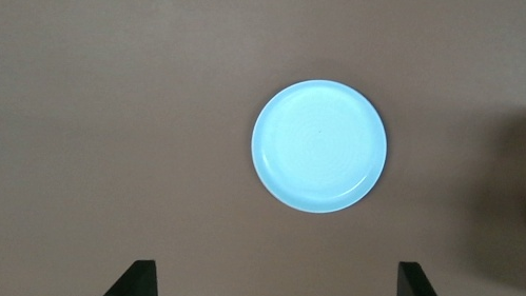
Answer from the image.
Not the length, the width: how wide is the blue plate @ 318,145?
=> Close to 18.6 cm.
